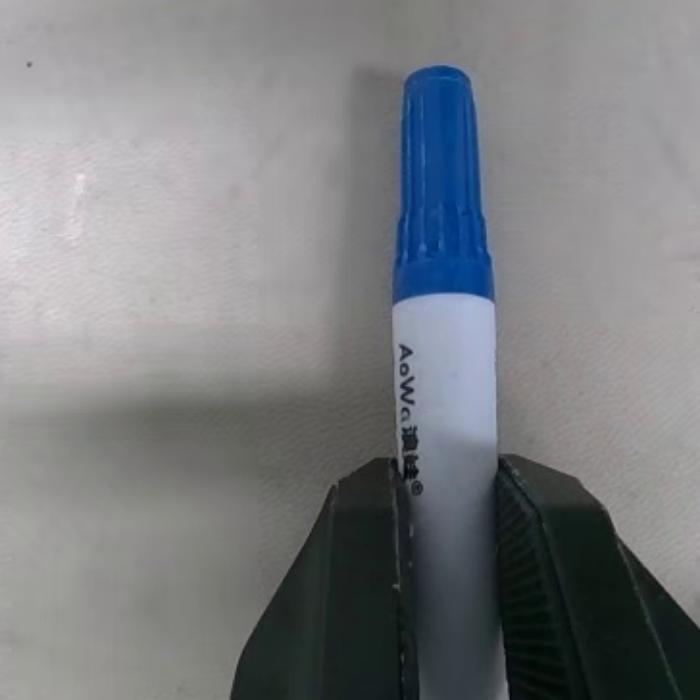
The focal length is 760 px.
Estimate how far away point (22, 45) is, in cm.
11.4
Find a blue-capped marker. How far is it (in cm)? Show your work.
Pixel: (443, 270)
Opposite edges: (401, 473), (496, 470)
Apparent span = sqrt((496 - 401)^2 + (473 - 470)^2) = 95 px
Physical span: about 1.2 cm
Distance from the camera = focal length * physical span / apparent span = 760 * 1.2 / 95 = 9.6 cm
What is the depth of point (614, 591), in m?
0.068
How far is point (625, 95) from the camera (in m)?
0.117
